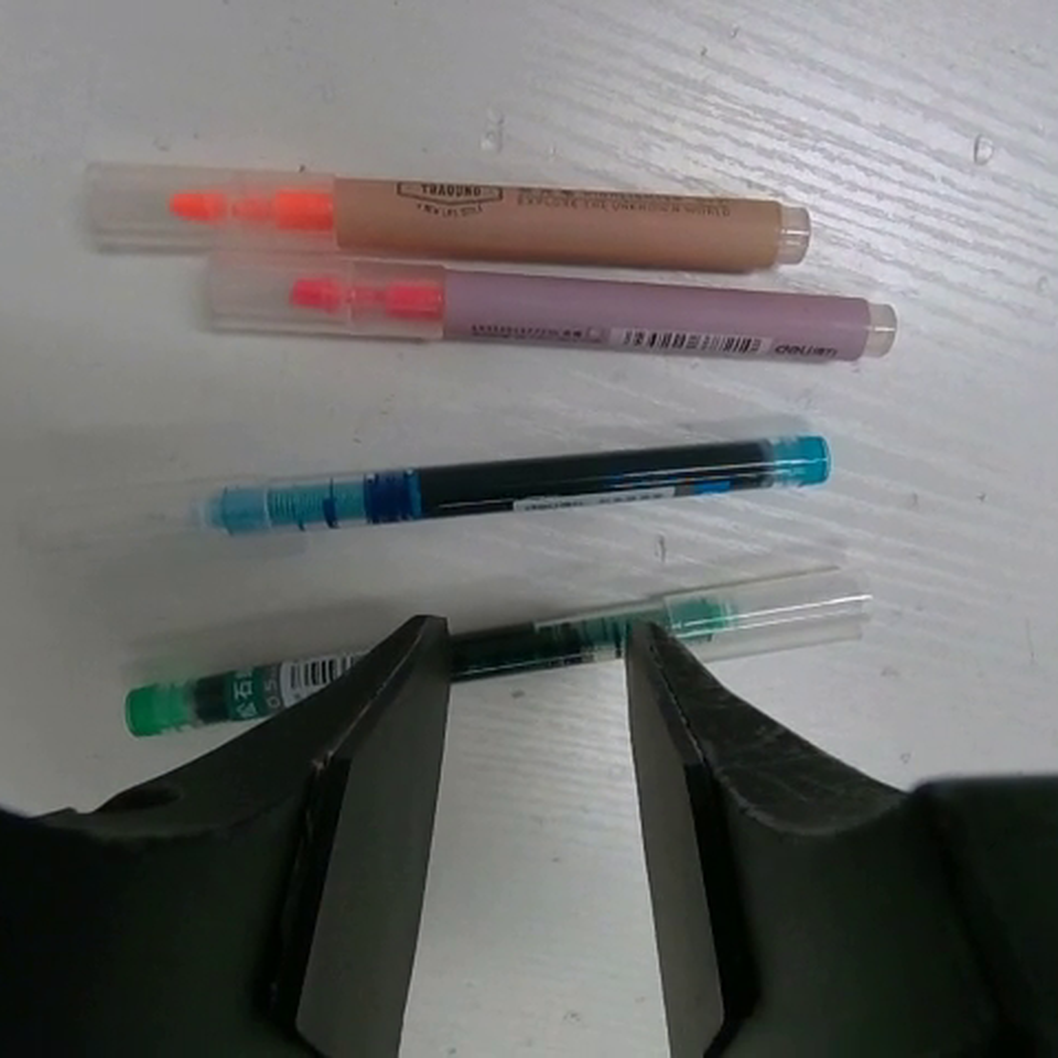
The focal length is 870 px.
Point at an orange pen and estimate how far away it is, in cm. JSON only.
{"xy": [148, 208], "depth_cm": 14.1}
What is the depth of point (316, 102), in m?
0.14
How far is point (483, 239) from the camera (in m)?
0.14
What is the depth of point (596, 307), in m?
0.15
